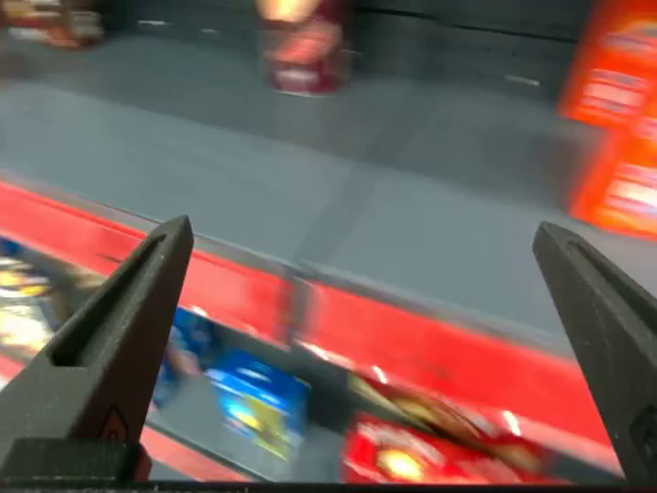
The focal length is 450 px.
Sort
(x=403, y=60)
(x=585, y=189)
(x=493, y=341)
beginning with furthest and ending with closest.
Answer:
(x=403, y=60), (x=585, y=189), (x=493, y=341)

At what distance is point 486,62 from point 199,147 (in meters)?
0.297

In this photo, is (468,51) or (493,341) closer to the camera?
(493,341)

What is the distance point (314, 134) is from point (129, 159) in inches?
6.05

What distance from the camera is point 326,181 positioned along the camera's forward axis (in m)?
0.338

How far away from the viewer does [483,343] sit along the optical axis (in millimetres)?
251

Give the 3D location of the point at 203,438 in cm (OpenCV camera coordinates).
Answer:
(-16.5, 25.5, 59.7)

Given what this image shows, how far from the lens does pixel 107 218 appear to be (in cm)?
33.2

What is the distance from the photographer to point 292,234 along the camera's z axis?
296 millimetres

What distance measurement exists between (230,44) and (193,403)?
1.548 ft

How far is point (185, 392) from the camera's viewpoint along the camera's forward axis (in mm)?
636

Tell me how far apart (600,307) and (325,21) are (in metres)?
0.399

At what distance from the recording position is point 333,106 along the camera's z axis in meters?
0.420

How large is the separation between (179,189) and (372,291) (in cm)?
16.9

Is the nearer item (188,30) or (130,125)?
(130,125)

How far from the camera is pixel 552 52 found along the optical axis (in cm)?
42.4

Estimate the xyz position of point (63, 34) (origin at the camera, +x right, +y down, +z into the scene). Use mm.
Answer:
(-307, -246, 523)

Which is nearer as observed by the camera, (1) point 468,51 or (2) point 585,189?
(2) point 585,189

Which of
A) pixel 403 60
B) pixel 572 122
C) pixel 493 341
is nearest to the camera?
pixel 493 341

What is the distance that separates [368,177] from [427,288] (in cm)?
11.4

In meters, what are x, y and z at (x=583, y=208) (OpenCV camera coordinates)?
(0.175, -0.026, 0.304)

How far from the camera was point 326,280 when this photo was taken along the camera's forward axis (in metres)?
0.275

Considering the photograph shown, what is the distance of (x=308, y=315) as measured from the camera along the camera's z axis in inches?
11.34
